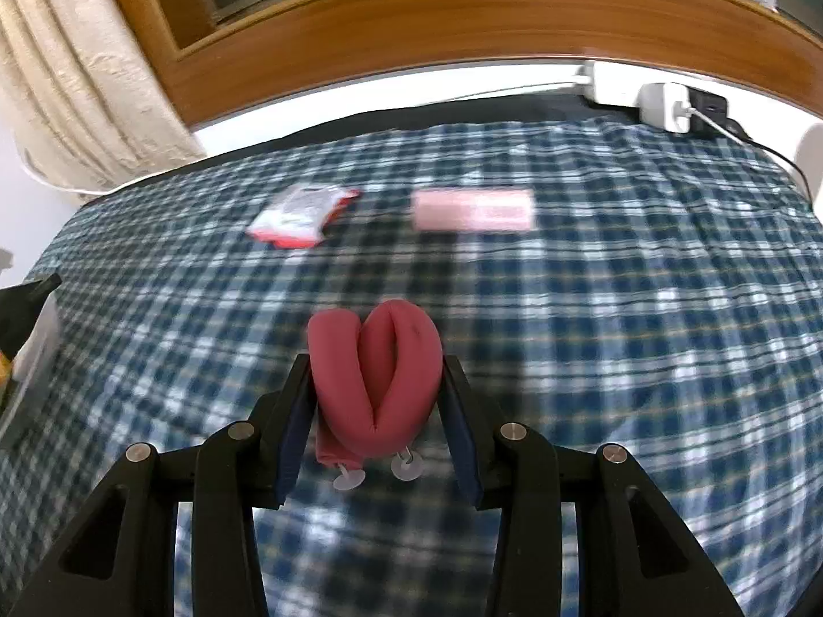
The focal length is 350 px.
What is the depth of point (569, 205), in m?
0.205
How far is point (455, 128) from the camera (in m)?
0.313
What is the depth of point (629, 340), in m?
0.132
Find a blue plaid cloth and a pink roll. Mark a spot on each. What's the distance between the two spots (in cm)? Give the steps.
Blue plaid cloth: pixel (662, 316), depth ≈ 13.2 cm
Pink roll: pixel (378, 370), depth ≈ 10.3 cm
Offset across the image ≈ 14.2 cm
Depth offset = 13.2 − 10.3 = 2.9 cm
Total distance = √(offset across the image² + depth offset²) = √(14.2² + 2.9²) = 14.5 cm
